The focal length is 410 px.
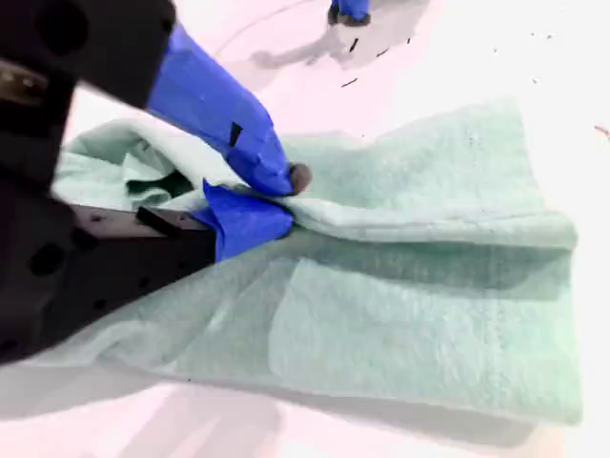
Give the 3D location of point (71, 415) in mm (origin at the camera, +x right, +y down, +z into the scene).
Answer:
(-105, 88, 173)

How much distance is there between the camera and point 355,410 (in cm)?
14.4

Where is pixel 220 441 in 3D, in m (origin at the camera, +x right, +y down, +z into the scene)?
(-0.038, 0.087, 0.151)

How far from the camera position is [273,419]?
14.9cm

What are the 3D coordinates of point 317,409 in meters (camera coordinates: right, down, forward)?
(-0.003, 0.073, 0.147)

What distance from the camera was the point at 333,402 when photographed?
14.8cm

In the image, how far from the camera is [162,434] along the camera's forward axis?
0.517 feet

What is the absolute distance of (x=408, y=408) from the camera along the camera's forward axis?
0.459 ft

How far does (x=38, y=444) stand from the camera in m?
0.168

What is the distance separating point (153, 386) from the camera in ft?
0.561

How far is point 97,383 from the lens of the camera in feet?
0.588

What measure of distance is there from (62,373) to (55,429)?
0.026 metres

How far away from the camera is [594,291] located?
150 millimetres
